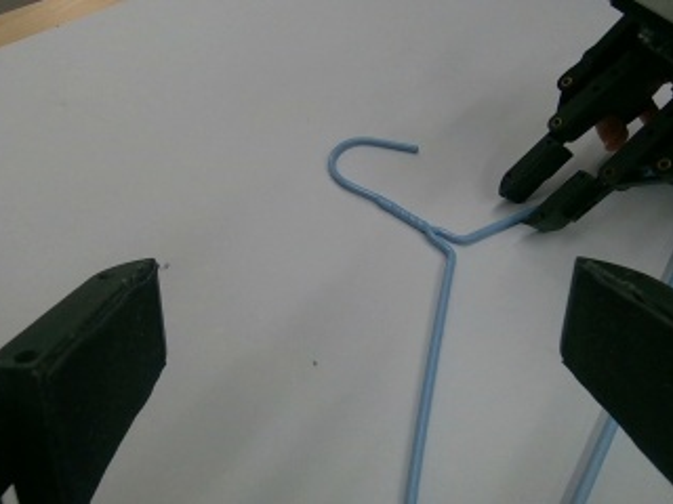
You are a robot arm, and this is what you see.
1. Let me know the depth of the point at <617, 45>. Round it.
24 centimeters.
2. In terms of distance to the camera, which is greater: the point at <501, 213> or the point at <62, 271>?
The point at <501, 213>.
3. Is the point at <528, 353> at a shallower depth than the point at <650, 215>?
Yes.
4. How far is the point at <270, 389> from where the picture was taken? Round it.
20 centimeters.
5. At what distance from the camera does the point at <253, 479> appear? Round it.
18 centimeters.
